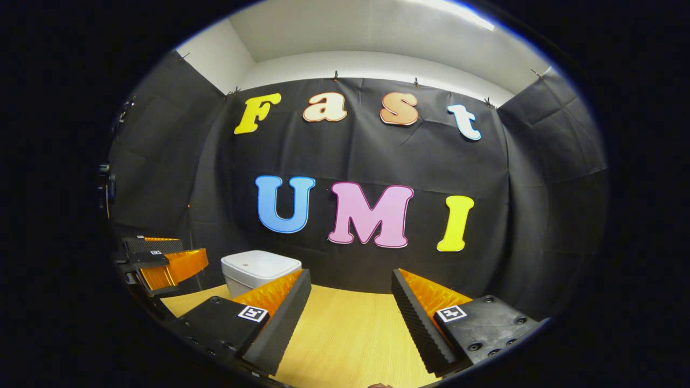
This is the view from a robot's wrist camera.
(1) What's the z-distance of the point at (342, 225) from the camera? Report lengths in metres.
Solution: I'd estimate 0.734 metres.
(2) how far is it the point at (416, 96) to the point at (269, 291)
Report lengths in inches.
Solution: Estimated: 40.9 inches.
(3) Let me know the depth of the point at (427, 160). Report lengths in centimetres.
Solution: Its depth is about 69.4 centimetres.
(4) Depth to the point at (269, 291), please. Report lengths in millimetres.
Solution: Maybe 97 millimetres.
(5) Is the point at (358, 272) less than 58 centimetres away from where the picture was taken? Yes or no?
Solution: no
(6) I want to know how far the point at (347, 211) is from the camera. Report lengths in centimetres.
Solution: Estimated at 72.8 centimetres.
